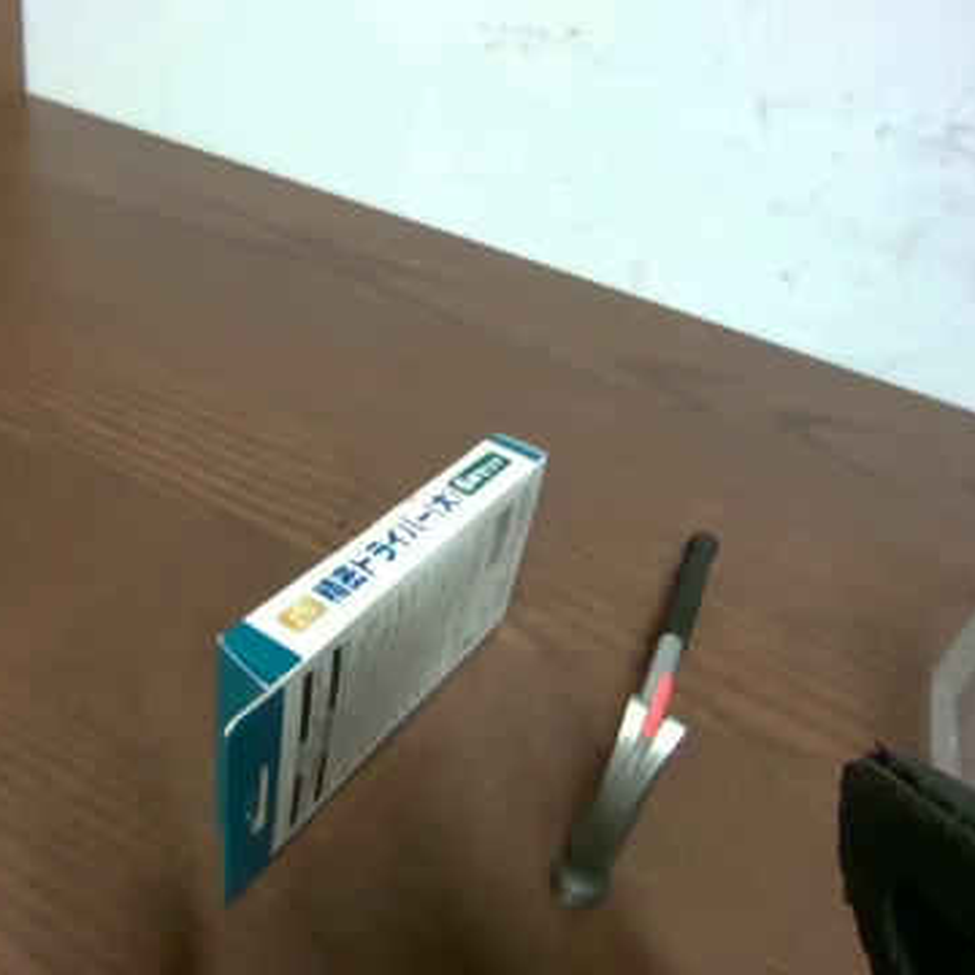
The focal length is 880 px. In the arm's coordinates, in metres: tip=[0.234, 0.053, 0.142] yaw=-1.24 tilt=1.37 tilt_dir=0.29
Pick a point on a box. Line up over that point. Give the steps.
Box: at (364, 632)
Going straight down, the gripper lands: below the picture
Offset right in the picture: about 0.008 m
Offset up in the picture: about 0.103 m
Picture right, in the arm's axes = (cos(yaw), sin(yaw)) = (cos(-1.24), sin(-1.24)) = (0.325, -0.946)
Picture up, in the arm's axes = (-sin(yaw), cos(yaw)) = (0.946, 0.325)
Move = offset right * picture right + offset up * picture up = 0.008 * (0.325, -0.946) + 0.103 * (0.946, 0.325) = (0.100, 0.026) m
Target = tip + move = (0.234, 0.053) + (0.100, 0.026) = (0.334, 0.079) m
Length of the move = sqrt(0.100^2 + 0.026^2) = 0.103 m
Lined up before the move (within 0.02 m)? 0.103 >= 0.02, so no
